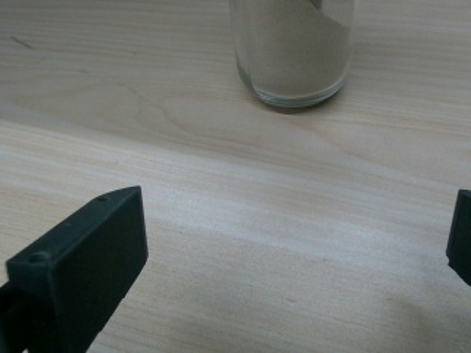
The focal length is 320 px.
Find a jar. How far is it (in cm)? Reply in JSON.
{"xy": [292, 33], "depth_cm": 18.1}
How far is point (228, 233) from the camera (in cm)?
16.9
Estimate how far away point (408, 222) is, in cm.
16.7
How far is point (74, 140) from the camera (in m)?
0.215
